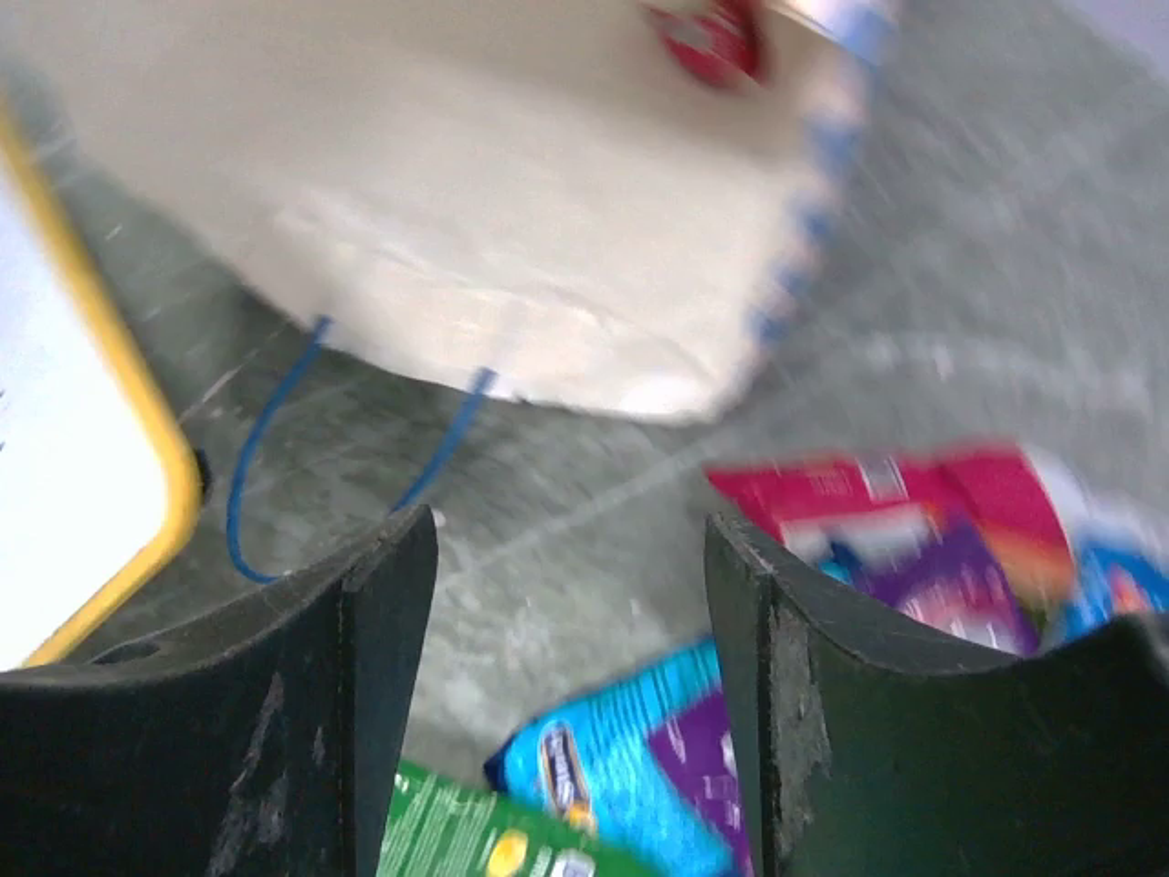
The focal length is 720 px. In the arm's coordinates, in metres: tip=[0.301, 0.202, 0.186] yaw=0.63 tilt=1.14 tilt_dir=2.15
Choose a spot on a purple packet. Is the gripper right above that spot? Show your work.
Purple packet: at (691, 748)
Going straight down, the gripper lands at: (546, 572)
Offset right in the picture ≈ 0.048 m
Offset up in the picture ≈ -0.063 m
Picture right, in the arm's axes = (cos(yaw), sin(yaw)) = (cos(0.63), sin(0.63)) = (0.808, 0.589)
Picture up, in the arm's axes = (-sin(yaw), cos(yaw)) = (-0.589, 0.808)
Move = offset right × picture right + offset up × picture up = 0.048 × (0.808, 0.589) + (-0.063) × (-0.589, 0.808) = (0.076, -0.023) m
New position = tip + move = (0.301, 0.202) + (0.076, -0.023) = (0.377, 0.179) m
Length of the move = √(0.076² + (-0.023)²) = 0.079 m
Lined up (within 0.02 m)? 0.079 ≥ 0.02, so no
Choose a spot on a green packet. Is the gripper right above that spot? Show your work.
Green packet: at (448, 830)
Going straight down, the gripper lands at: (546, 572)
Offset right in the picture ≈ -0.034 m
Offset up in the picture ≈ -0.093 m
Picture right, in the arm's axes = (cos(yaw), sin(yaw)) = (cos(0.63), sin(0.63)) = (0.808, 0.589)
Picture up, in the arm's axes = (-sin(yaw), cos(yaw)) = (-0.589, 0.808)
Move = offset right × picture right + offset up × picture up = -0.034 × (0.808, 0.589) + (-0.093) × (-0.589, 0.808) = (0.027, -0.095) m
New position = tip + move = (0.301, 0.202) + (0.027, -0.095) = (0.328, 0.107) m
Length of the move = √(0.027² + (-0.095)²) = 0.099 m
Lined up (within 0.02 m)? 0.099 ≥ 0.02, so no
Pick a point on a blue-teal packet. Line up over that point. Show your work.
Blue-teal packet: at (581, 762)
Going straight down, the gripper lands at: (546, 572)
Offset right in the picture ≈ 0.013 m
Offset up in the picture ≈ -0.071 m
Picture right, in the arm's axes = (cos(yaw), sin(yaw)) = (cos(0.63), sin(0.63)) = (0.808, 0.589)
Picture up, in the arm's axes = (-sin(yaw), cos(yaw)) = (-0.589, 0.808)
Move = offset right × picture right + offset up × picture up = 0.013 × (0.808, 0.589) + (-0.071) × (-0.589, 0.808) = (0.052, -0.050) m
New position = tip + move = (0.301, 0.202) + (0.052, -0.050) = (0.353, 0.152) m
Length of the move = √(0.052² + (-0.050)²) = 0.072 m
Lined up to begin with (within 0.02 m)? 0.072 ≥ 0.02, so no
